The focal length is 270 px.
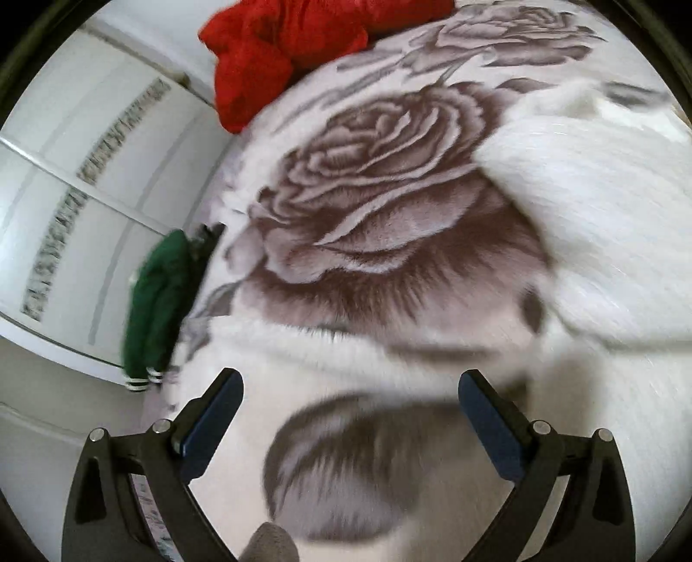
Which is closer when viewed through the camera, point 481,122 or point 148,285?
point 481,122

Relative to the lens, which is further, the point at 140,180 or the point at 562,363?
the point at 140,180

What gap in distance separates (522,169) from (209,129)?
1.806m

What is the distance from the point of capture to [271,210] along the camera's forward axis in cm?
38.9

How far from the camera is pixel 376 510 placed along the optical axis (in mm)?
153

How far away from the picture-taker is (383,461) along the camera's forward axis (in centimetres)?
17.0

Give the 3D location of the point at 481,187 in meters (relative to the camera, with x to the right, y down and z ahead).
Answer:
(0.124, -0.101, 0.210)

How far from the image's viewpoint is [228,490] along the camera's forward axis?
0.233 metres

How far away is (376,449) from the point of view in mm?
176

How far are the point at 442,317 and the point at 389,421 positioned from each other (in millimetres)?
86

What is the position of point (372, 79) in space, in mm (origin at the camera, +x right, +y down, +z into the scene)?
(53, -462, 429)

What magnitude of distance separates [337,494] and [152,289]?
49.5 centimetres

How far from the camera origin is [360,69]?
1.623 feet

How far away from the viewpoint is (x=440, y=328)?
0.183 m

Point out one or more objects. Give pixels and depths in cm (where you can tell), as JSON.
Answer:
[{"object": "rose-print blanket", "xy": [381, 208], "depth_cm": 26.4}, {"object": "white wardrobe doors", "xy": [74, 164]}, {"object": "green garment", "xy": [156, 303], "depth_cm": 43.8}]

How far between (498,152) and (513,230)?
2.80 inches

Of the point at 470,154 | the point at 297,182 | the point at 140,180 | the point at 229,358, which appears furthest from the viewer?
the point at 140,180

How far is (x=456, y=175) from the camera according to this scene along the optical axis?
0.753ft
